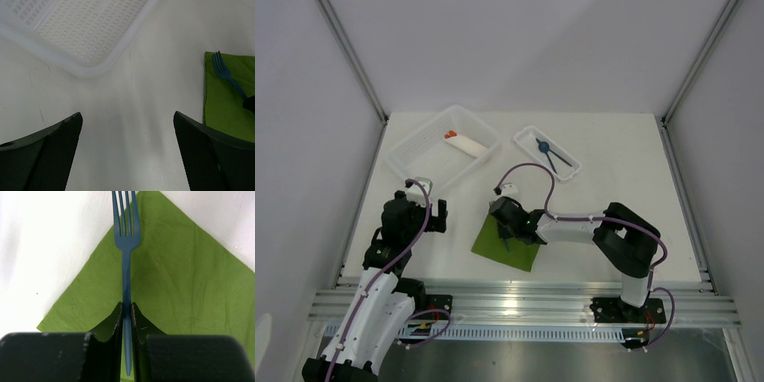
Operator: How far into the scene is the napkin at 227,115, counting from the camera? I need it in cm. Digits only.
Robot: 26.3
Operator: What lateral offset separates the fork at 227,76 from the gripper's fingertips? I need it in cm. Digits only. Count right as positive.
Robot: 17.6
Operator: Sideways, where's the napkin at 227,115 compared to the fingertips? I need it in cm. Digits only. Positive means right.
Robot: 17.3
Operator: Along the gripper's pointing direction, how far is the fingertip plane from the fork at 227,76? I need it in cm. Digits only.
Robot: 11.4
